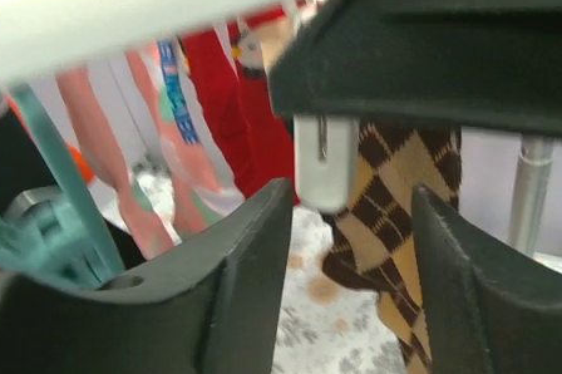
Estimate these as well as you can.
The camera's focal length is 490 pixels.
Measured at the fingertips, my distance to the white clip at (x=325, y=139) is 2.3 cm.
